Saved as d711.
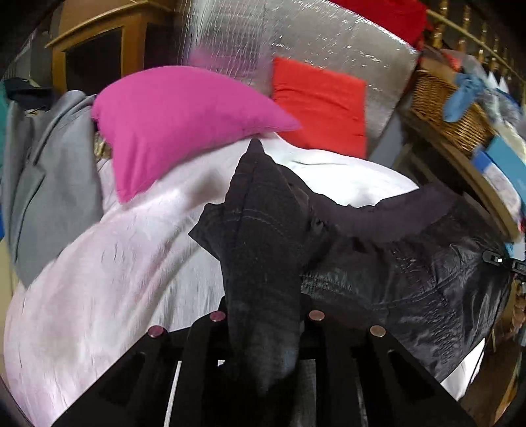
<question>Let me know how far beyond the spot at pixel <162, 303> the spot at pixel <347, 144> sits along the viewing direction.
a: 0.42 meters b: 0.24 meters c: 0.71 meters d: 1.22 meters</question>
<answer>a</answer>
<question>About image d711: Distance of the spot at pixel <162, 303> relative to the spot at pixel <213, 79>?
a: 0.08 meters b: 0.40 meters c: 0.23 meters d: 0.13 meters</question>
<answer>b</answer>
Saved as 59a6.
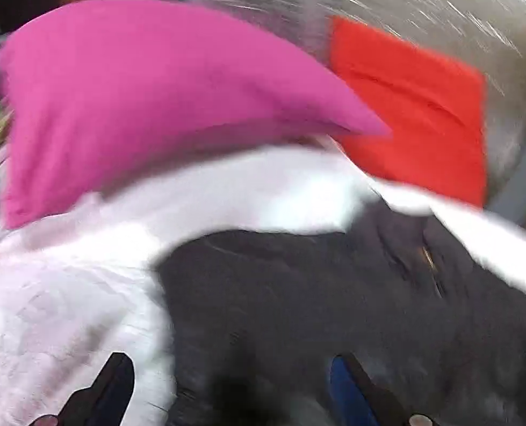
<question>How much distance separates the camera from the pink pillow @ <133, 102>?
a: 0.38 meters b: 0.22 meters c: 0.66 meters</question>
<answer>b</answer>
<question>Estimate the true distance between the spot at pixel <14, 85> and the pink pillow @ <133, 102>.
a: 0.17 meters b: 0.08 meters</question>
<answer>a</answer>
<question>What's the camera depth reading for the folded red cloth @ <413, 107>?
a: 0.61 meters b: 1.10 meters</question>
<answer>a</answer>
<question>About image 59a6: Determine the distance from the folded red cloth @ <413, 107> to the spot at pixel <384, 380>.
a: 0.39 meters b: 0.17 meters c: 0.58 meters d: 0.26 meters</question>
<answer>c</answer>
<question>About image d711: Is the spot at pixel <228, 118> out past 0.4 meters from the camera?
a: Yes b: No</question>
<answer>b</answer>
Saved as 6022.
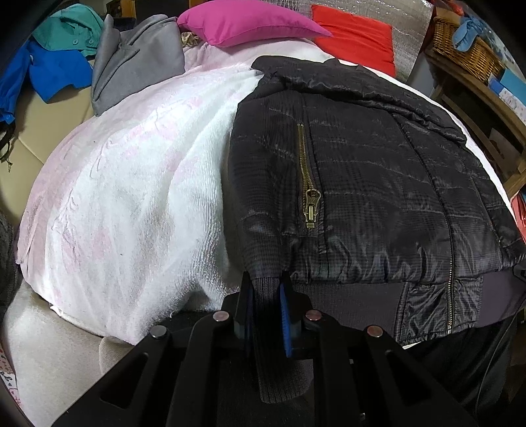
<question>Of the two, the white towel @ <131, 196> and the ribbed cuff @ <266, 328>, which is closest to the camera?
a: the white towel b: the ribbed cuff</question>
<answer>b</answer>
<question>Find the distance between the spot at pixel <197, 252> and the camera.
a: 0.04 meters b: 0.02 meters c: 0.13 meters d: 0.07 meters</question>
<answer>c</answer>
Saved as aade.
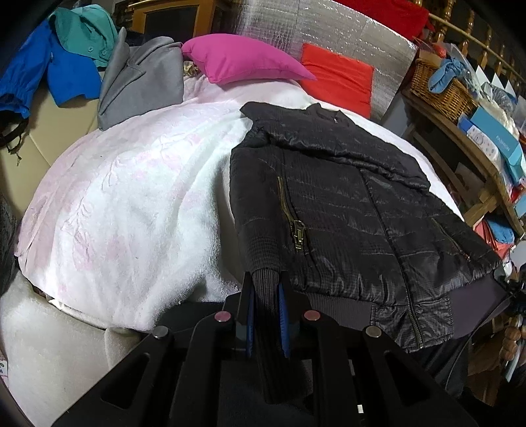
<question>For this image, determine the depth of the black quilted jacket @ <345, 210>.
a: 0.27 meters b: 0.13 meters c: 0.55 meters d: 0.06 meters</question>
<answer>a</answer>
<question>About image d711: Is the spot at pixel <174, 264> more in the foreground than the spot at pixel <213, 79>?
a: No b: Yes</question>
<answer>b</answer>
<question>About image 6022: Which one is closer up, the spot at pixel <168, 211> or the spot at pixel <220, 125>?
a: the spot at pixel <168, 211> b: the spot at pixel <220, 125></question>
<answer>a</answer>
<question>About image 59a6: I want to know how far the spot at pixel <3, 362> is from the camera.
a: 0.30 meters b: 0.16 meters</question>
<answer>b</answer>
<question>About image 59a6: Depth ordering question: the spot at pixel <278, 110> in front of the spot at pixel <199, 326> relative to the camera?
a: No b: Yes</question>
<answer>a</answer>
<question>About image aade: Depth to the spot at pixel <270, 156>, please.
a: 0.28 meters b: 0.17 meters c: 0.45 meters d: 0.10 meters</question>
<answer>a</answer>
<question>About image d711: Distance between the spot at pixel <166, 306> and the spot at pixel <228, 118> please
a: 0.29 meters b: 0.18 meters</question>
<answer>a</answer>
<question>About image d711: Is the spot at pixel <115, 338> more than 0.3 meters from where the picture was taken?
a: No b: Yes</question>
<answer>a</answer>
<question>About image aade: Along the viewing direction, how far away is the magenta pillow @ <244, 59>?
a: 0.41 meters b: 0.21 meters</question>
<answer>a</answer>
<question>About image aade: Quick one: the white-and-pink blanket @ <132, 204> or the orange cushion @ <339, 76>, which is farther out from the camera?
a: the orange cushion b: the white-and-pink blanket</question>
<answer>a</answer>
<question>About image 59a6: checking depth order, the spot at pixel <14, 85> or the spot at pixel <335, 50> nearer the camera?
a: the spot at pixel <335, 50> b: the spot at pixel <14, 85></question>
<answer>b</answer>
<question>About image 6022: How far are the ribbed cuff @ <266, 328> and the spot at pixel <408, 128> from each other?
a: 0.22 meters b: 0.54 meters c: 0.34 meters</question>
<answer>c</answer>
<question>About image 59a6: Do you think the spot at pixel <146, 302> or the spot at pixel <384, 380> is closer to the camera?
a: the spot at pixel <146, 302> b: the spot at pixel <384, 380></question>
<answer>b</answer>
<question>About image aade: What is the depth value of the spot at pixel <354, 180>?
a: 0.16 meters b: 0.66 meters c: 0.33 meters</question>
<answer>c</answer>
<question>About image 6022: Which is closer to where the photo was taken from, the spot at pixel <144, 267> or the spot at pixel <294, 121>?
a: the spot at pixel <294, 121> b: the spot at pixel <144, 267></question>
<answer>b</answer>
